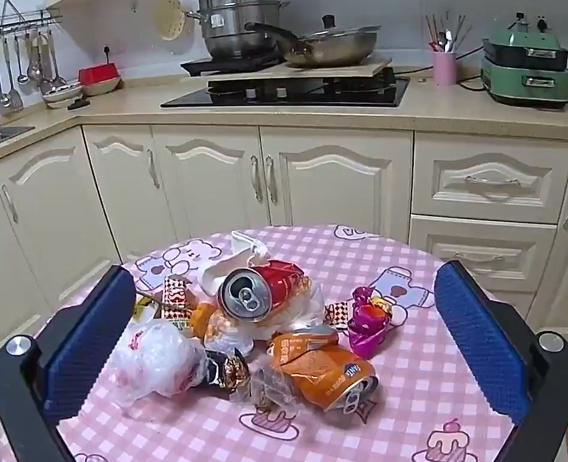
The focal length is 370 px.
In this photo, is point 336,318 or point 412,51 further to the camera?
point 412,51

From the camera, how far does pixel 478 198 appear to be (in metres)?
0.812

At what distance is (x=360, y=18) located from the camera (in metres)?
1.171

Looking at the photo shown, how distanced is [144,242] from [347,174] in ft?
3.000

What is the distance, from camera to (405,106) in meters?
0.856

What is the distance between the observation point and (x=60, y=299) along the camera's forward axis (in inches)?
51.90

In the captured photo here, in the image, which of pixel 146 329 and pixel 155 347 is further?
pixel 146 329

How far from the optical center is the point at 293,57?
99.6 centimetres

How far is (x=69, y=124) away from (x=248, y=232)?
1.068m

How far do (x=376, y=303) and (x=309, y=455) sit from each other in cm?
17.0

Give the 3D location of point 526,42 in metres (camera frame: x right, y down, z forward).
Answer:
(0.605, -0.430, 0.678)

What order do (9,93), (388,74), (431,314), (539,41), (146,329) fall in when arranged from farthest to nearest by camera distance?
(9,93) > (388,74) > (539,41) > (431,314) > (146,329)

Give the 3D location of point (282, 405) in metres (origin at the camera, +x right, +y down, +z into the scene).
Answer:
(-0.002, 0.164, 0.317)

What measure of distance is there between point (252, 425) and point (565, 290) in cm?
98.3

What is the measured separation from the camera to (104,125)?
121.1 centimetres

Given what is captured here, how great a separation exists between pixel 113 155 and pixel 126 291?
1323 millimetres

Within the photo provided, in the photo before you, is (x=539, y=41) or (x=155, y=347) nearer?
(x=155, y=347)

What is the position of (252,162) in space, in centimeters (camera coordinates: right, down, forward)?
(-8.7, -19.0, 101.7)

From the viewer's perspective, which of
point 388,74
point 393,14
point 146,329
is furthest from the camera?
point 393,14

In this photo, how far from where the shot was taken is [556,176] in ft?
2.294

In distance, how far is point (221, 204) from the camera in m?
1.147

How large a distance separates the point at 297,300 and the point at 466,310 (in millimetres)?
279

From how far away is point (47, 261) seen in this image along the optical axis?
1231 millimetres
